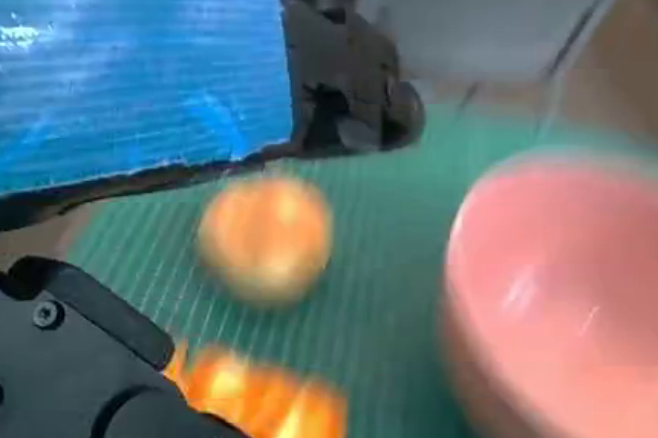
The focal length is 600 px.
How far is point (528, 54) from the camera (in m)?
0.991
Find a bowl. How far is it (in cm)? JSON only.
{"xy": [620, 345], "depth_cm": 34.7}
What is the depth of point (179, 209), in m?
0.392
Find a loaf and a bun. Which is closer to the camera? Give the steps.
Loaf: pixel (270, 412), depth: about 26.2 cm
Bun: pixel (263, 236), depth: about 33.1 cm
Compare the depths: 26.2 < 33.1
Closer to the camera: loaf
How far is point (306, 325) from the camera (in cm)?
34.6
